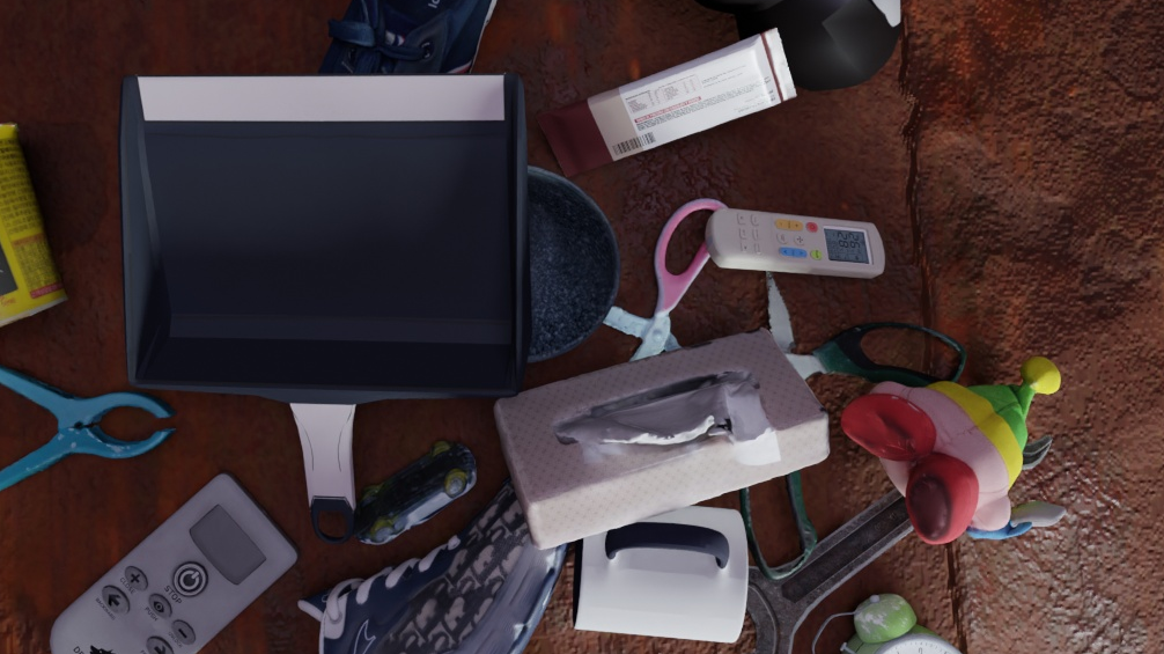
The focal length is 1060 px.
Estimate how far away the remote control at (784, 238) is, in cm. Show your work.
Edge pixels: (705, 236), (884, 250)
Real size across the view ≈ 11.9 cm
Size in pixels = √((884 − 705)² + (250 − 236)²) = 180 px
Distance = focal length × real size / size in pixels = 1060 × 11.9 / 180 = 70.1 cm
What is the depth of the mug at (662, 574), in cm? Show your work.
Edge pixels: (576, 574), (748, 574)
Real size across the view ≈ 10.3 cm
Size in pixels = 748 − 576 = 172 px
Distance = focal length × real size / size in pixels = 1060 × 10.3 / 172 = 63.5 cm
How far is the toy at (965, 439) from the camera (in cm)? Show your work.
Edge pixels: (841, 415), (1063, 510)
Real size across the view ≈ 15.0 cm
Size in pixels = √((1063 − 841)² + (510 − 415)²) = 241 px
Distance = focal length × real size / size in pixels = 1060 × 15.0 / 241 = 66.0 cm
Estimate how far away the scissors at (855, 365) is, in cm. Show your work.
Edge pixels: (771, 273), (771, 579)
Real size across the view ≈ 20.1 cm
Size in pixels = 579 − 273 = 306 px
Distance = focal length × real size / size in pixels = 1060 × 20.1 / 306 = 69.6 cm
